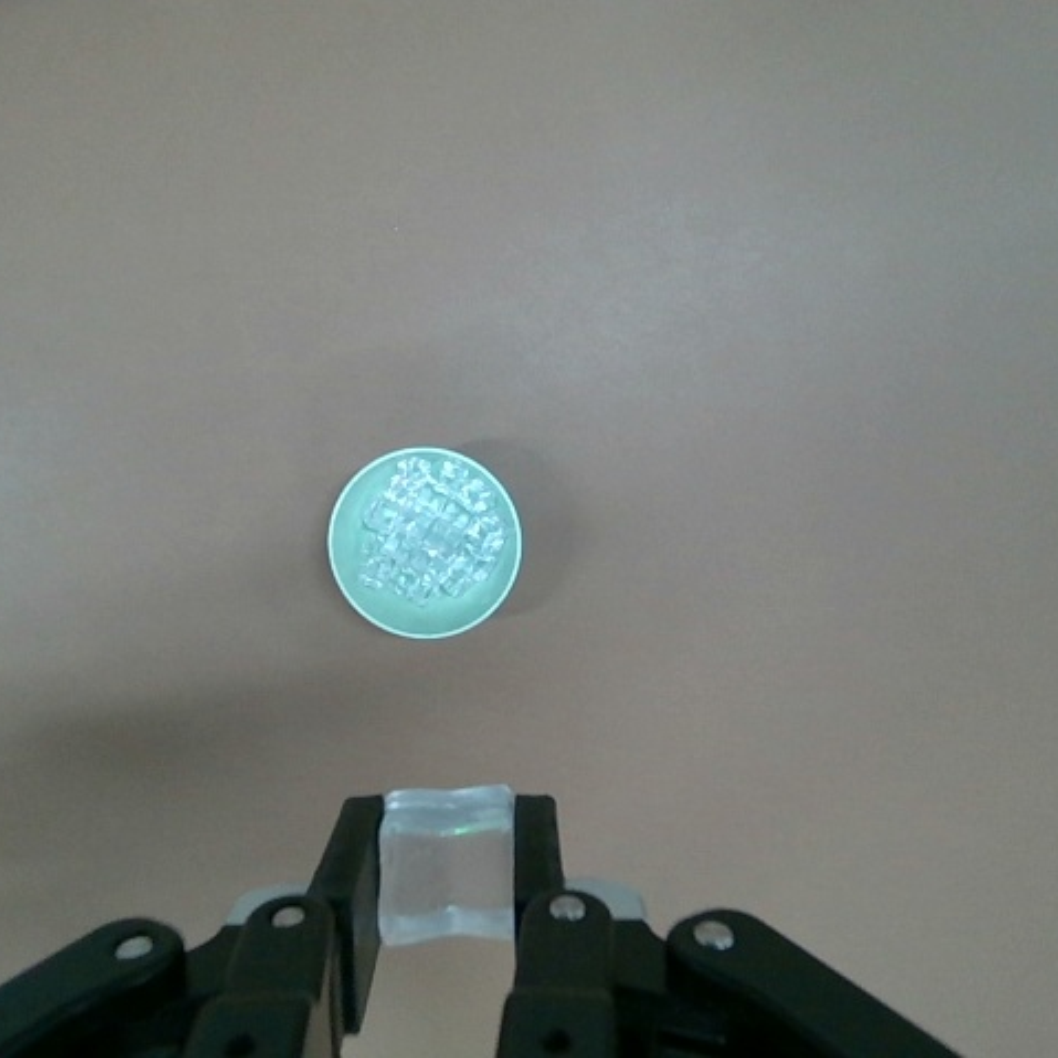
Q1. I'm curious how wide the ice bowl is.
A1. 5.4 in

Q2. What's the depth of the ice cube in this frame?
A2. 5.9 in

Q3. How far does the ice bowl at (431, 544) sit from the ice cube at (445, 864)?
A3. 18.7 in

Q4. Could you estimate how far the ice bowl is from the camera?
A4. 24.5 in

